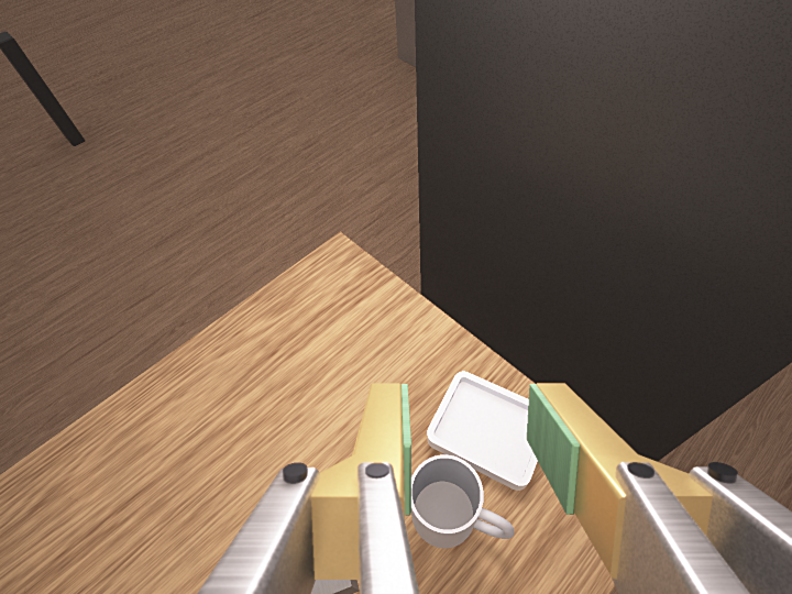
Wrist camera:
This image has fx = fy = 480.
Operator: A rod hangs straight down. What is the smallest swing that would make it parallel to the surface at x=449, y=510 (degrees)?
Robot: 90 deg
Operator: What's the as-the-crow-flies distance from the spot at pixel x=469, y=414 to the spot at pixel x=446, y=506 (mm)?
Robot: 109 millimetres
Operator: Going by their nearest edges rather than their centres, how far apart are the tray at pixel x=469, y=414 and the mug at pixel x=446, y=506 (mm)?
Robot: 23 millimetres
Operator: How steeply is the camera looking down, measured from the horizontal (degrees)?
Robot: 55 deg
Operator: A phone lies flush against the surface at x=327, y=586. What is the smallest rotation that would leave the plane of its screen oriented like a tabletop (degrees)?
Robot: 0 deg
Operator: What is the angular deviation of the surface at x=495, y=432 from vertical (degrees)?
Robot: 90 deg
